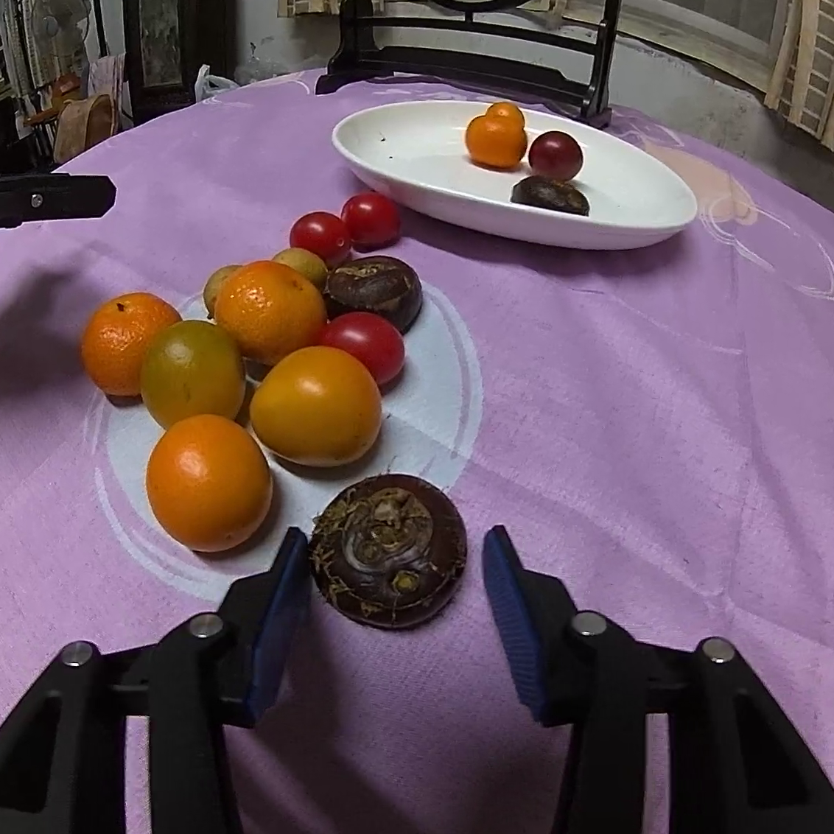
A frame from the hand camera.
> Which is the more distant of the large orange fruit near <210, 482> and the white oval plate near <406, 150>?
The white oval plate, by depth.
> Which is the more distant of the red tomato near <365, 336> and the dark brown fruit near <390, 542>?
The red tomato, by depth.
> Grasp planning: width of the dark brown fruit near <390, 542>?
Looks like 0.040 m.
